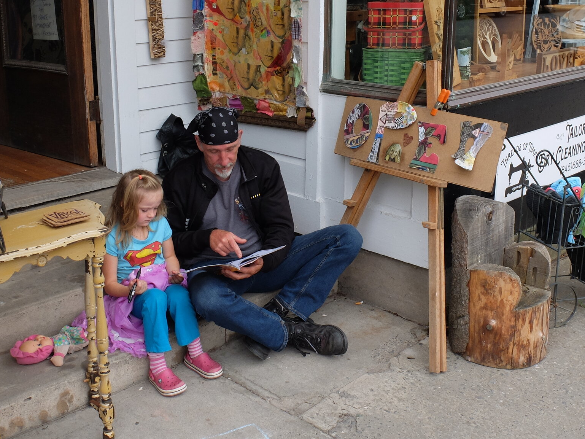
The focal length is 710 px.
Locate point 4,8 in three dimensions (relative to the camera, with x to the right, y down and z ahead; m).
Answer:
(-1.89, -1.38, 4.47)

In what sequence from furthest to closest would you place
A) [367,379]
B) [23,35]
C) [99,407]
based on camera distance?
[23,35] → [367,379] → [99,407]

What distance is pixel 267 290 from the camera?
3.60 metres

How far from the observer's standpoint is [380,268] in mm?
3832

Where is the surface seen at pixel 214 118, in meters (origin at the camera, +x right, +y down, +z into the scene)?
(-0.35, -0.46, 3.18)

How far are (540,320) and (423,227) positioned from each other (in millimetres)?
660

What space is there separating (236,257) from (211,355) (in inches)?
20.2

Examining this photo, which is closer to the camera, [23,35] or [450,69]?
[450,69]

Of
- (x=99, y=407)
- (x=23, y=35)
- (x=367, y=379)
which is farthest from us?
(x=23, y=35)

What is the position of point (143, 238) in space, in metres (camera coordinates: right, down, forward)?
(-0.64, 0.08, 3.02)

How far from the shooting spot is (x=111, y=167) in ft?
13.5

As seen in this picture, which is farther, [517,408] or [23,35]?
[23,35]

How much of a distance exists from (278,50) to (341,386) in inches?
71.8

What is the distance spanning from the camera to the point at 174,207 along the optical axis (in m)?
3.30

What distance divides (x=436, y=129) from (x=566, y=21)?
1950mm

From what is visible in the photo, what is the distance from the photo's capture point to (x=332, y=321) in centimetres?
374

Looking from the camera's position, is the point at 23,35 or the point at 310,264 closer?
the point at 310,264

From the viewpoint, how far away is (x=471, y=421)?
2.95m

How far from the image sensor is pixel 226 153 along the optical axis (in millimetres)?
3192

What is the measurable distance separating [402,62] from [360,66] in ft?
0.76

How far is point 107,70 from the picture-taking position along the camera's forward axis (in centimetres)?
393

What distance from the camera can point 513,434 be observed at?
287cm

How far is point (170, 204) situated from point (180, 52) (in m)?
1.27
